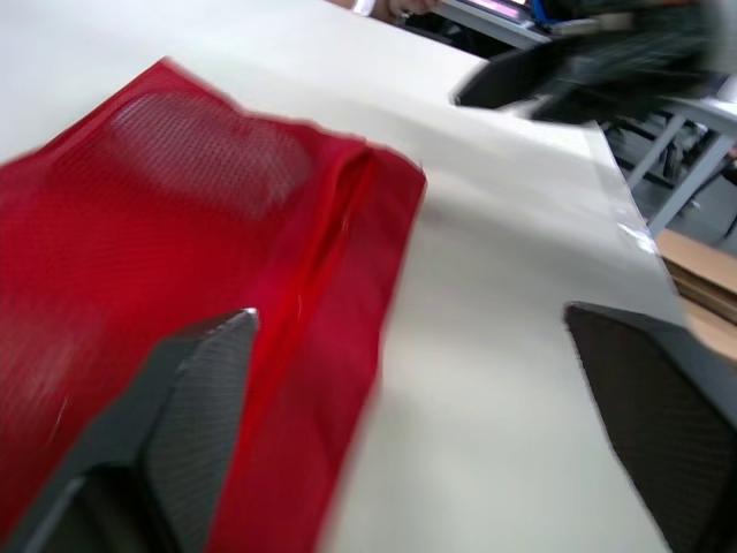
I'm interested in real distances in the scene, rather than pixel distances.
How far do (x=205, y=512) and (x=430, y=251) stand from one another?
178 millimetres

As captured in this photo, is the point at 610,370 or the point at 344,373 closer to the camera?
the point at 610,370

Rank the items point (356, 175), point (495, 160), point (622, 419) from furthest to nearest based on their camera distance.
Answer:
point (495, 160) > point (356, 175) > point (622, 419)

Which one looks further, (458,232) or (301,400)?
(458,232)

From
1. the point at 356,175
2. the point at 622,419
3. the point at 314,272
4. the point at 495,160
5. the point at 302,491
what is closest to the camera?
the point at 622,419

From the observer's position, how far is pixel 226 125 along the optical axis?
0.774 feet

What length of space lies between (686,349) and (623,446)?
2.1 cm

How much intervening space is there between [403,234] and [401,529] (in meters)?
0.139

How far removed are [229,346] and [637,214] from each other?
35.9 cm

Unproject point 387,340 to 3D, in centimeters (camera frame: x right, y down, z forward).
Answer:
(0.7, 2.4, 17.5)

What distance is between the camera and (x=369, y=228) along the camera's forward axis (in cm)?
21.8

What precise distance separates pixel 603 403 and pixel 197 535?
0.242ft

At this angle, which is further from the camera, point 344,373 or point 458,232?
point 458,232

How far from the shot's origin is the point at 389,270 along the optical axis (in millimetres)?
206

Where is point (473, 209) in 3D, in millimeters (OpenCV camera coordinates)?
(63, -42, 275)

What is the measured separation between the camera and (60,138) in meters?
0.194

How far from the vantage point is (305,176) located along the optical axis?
0.224 m

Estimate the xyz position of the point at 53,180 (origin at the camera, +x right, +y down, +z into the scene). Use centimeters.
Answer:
(-12.5, -3.9, 17.5)

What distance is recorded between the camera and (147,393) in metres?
0.062

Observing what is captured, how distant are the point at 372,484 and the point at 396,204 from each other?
0.481 ft

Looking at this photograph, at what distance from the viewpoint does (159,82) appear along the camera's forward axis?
247 mm

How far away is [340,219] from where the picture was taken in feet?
0.695

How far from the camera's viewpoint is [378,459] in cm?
13.7
